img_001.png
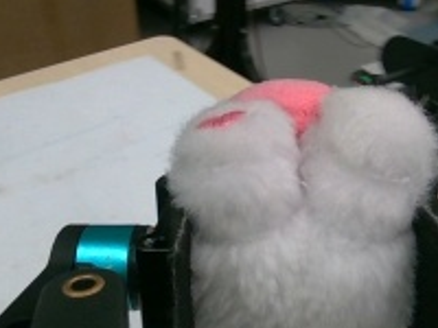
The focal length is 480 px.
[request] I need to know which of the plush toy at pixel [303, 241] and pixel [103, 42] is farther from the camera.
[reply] Pixel [103, 42].
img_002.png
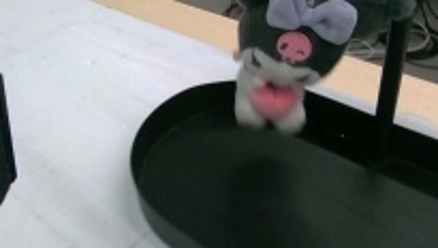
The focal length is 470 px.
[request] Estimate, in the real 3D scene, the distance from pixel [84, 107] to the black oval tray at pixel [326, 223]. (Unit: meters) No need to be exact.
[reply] 0.2 m.
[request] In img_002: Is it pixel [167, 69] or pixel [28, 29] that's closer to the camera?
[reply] Pixel [167, 69].
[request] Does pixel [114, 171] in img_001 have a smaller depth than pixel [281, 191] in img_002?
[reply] No.
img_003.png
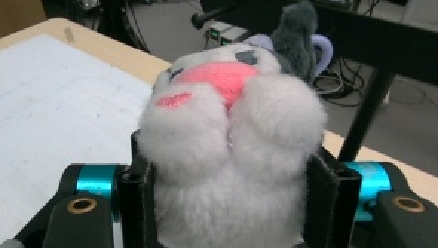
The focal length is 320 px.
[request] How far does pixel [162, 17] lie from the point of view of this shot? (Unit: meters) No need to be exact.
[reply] 2.2 m.
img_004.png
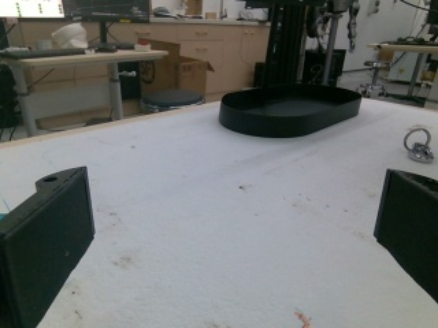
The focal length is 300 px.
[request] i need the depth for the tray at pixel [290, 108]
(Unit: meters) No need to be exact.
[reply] 0.6 m.
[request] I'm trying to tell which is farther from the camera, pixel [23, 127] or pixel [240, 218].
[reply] Pixel [23, 127].
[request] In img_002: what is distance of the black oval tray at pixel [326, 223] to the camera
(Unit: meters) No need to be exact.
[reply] 0.3 m.
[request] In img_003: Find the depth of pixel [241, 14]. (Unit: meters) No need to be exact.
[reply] 0.2 m.
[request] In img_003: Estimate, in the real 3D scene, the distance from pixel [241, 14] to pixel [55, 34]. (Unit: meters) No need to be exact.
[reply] 0.5 m.
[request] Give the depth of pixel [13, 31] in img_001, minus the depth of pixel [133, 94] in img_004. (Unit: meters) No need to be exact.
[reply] -0.6 m.
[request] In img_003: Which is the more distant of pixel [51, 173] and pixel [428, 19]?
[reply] Pixel [428, 19].
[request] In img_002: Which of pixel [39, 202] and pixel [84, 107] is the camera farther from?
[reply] Pixel [84, 107].
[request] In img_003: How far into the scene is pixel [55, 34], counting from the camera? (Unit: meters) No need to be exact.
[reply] 0.6 m.
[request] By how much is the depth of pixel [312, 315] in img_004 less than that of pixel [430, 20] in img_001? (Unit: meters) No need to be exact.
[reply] 2.4 m.
